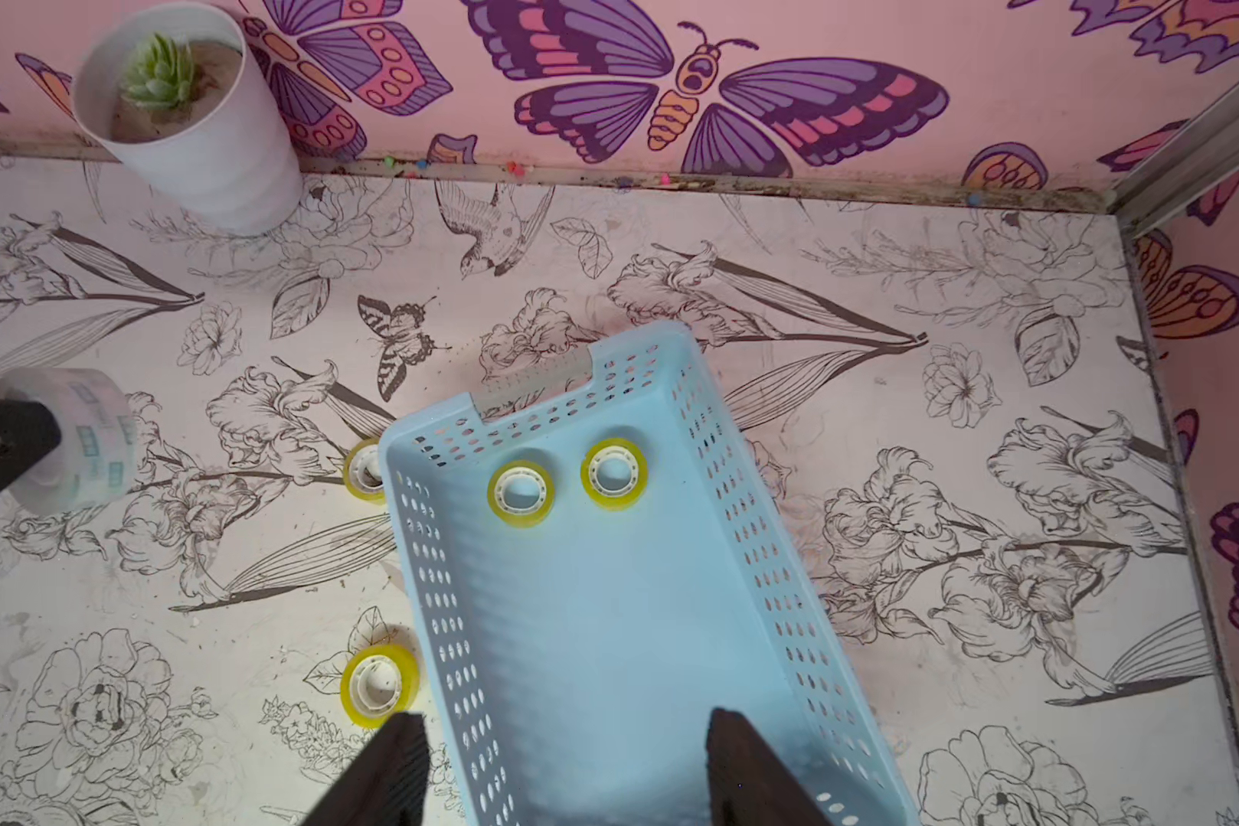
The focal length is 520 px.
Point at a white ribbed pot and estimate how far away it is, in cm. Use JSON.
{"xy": [223, 167], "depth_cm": 39.0}
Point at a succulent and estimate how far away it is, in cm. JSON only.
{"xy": [161, 68], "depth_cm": 37.2}
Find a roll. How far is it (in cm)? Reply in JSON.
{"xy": [85, 473], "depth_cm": 18.6}
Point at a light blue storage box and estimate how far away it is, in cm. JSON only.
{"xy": [601, 623], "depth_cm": 36.1}
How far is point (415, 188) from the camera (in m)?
0.48
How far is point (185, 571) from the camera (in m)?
0.39
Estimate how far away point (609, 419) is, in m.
0.40
